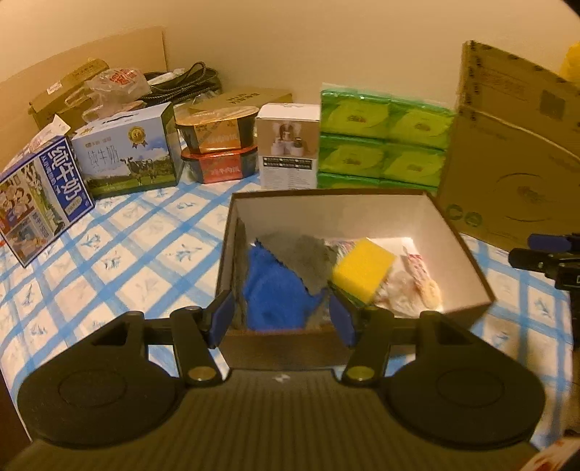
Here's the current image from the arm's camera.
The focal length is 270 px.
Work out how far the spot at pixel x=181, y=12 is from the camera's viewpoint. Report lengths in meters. about 1.069 metres
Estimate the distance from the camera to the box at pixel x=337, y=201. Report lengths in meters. about 0.442 metres
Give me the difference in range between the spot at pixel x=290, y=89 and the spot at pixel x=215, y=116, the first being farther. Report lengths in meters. about 0.523 metres
